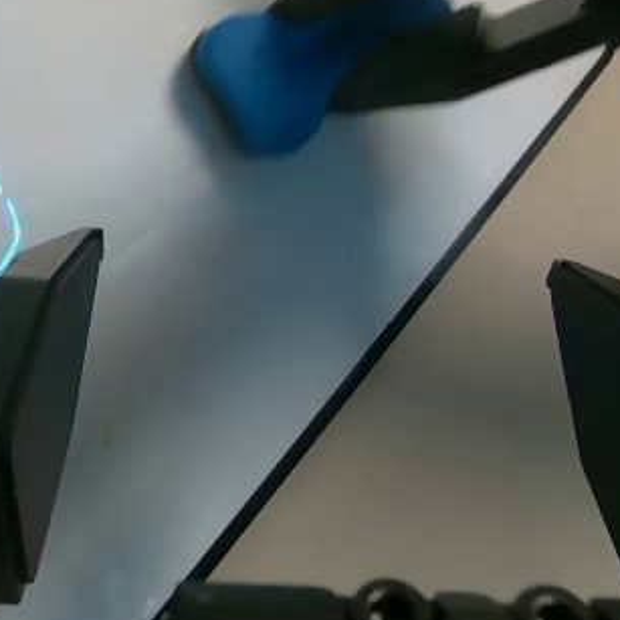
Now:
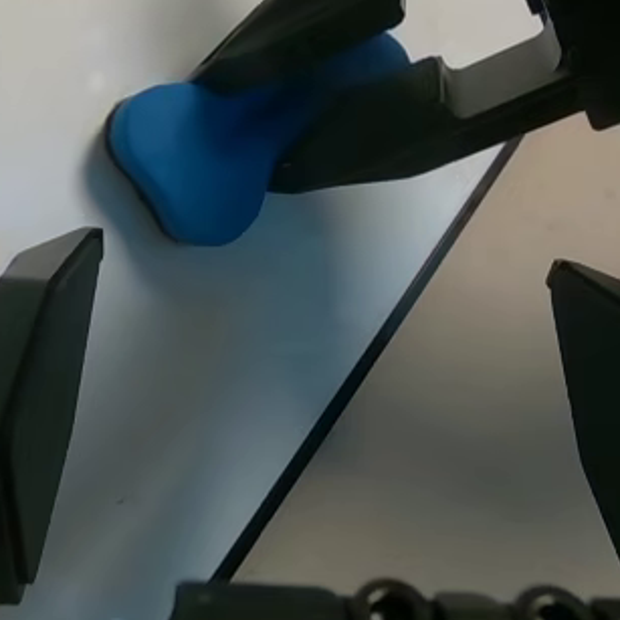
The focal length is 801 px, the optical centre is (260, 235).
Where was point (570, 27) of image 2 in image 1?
out of view
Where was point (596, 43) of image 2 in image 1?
out of view
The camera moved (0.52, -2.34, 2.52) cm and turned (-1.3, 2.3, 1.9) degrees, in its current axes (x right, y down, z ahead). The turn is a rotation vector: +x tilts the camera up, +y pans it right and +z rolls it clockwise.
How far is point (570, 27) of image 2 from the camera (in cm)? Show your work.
Match in image 1: out of view, so can't triangulate
Depth by eye: about 14.1 cm
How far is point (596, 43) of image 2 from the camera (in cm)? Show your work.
Match in image 1: out of view, so can't triangulate
Depth by eye: about 14.2 cm
